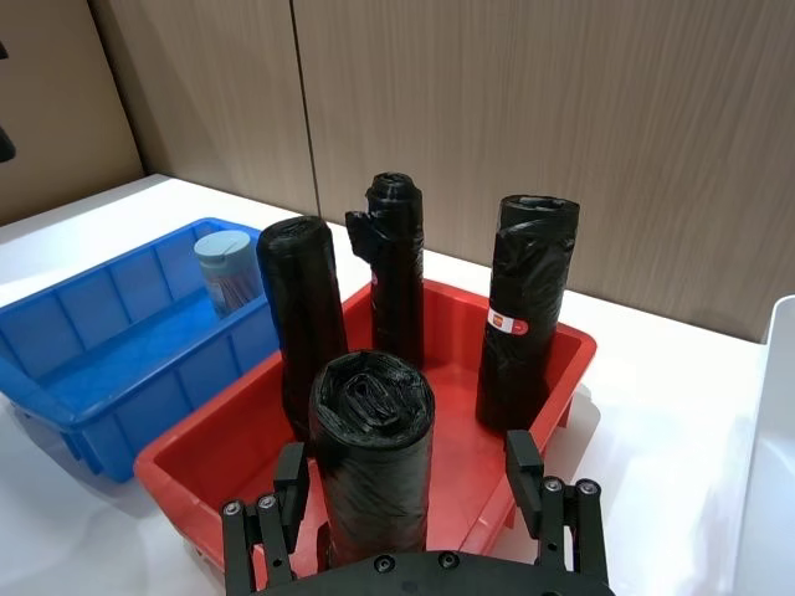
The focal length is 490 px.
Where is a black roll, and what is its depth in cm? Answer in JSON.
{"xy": [369, 452], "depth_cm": 14.7}
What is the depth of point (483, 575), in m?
0.105
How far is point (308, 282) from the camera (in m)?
0.264
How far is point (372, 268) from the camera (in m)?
0.352
